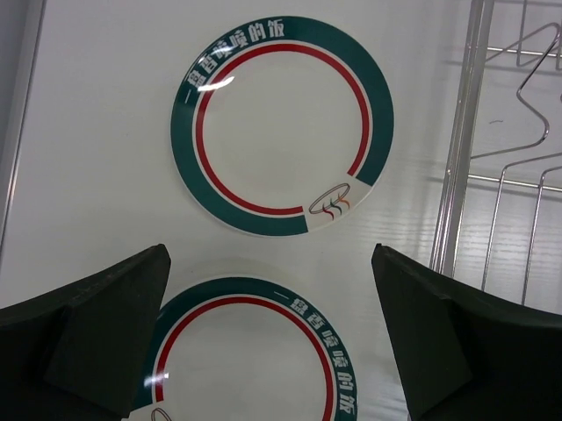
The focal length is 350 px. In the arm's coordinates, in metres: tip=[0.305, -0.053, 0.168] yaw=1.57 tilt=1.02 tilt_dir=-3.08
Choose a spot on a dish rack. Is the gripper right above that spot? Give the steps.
Dish rack: at (498, 230)
Spot straight below the gripper: (295, 257)
Error right in the picture ≈ 0.173 m
Error up in the picture ≈ 0.021 m
Picture right, in the arm's axes = (cos(yaw), sin(yaw)) = (cos(1.57), sin(1.57)) = (0.001, 1.000)
Picture up, in the arm's axes = (-sin(yaw), cos(yaw)) = (-1.000, 0.001)
Move = error right × picture right + error up × picture up = 0.173 × (0.001, 1.000) + 0.021 × (-1.000, 0.001) = (-0.021, 0.173) m
New position = tip + move = (0.305, -0.053) + (-0.021, 0.173) = (0.284, 0.120) m
Distance to move = √((-0.021)² + 0.173²) = 0.174 m
Lined up (within 0.02 m)? 0.174 ≥ 0.02, so no
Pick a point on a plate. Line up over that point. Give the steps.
Plate: at (284, 116)
Spot straight below the gripper: (295, 257)
Error right in the picture ≈ -0.008 m
Error up in the picture ≈ 0.130 m
Picture right, in the arm's axes = (cos(yaw), sin(yaw)) = (cos(1.57), sin(1.57)) = (0.001, 1.000)
Picture up, in the arm's axes = (-sin(yaw), cos(yaw)) = (-1.000, 0.001)
Move = error right × picture right + error up × picture up = -0.008 × (0.001, 1.000) + 0.130 × (-1.000, 0.001) = (-0.130, -0.008) m
New position = tip + move = (0.305, -0.053) + (-0.130, -0.008) = (0.175, -0.061) m
Distance to move = √((-0.130)² + (-0.008)²) = 0.130 m
Lined up to begin with (within 0.02 m)? 0.130 ≥ 0.02, so no
